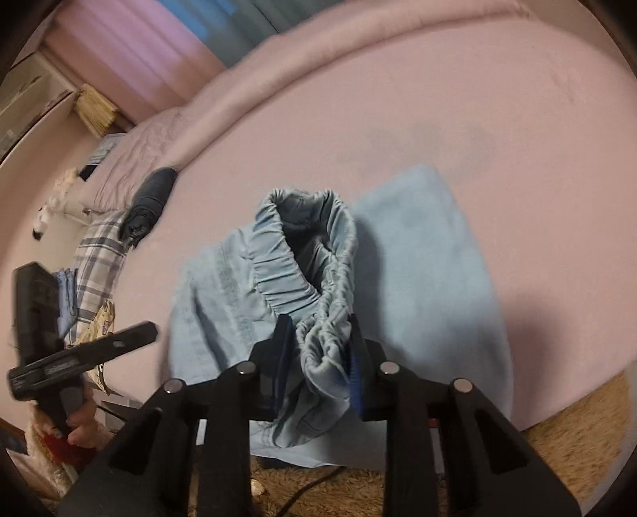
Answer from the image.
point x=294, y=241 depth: 16.2 cm
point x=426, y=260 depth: 14.9 cm
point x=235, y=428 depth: 5.0 cm
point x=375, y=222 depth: 18.3 cm
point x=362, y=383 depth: 7.2 cm
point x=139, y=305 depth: 41.2 cm
